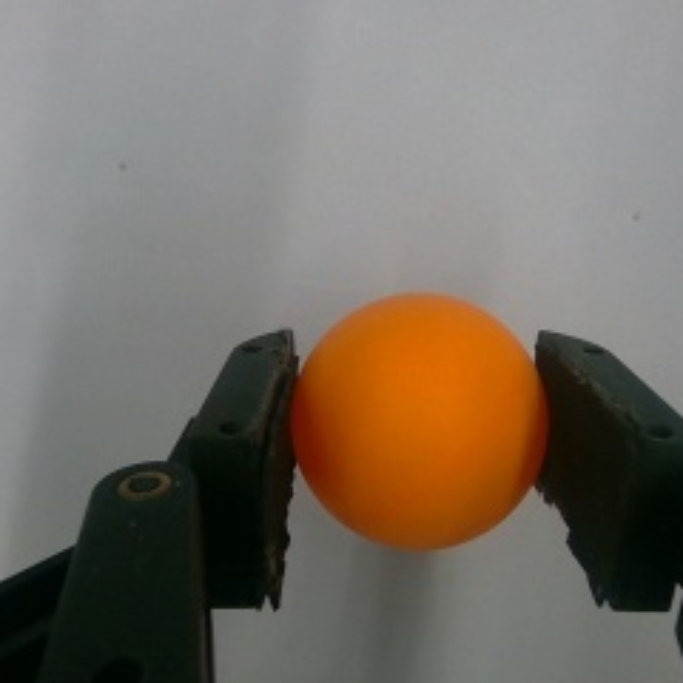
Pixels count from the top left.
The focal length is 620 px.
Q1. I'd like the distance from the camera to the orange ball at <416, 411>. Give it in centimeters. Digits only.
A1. 7.5

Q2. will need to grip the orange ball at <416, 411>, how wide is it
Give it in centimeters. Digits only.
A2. 3.4

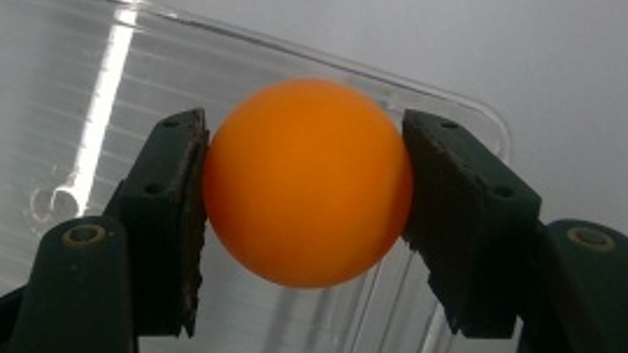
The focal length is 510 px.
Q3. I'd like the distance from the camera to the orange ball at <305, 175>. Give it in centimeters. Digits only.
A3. 7.5

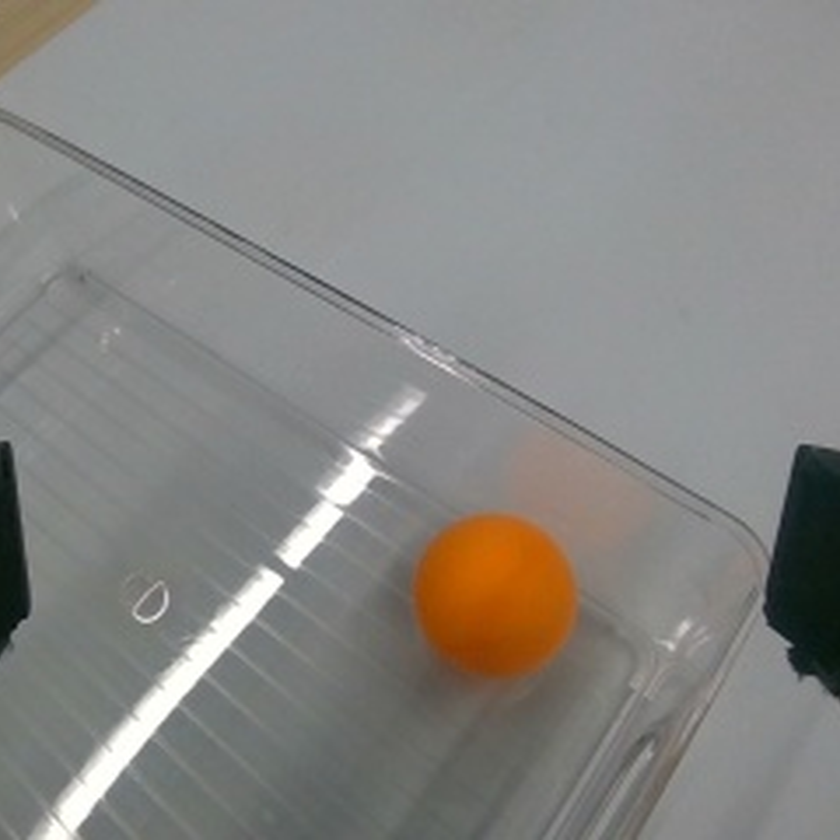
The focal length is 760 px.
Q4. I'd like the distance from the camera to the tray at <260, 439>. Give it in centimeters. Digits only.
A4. 25.4

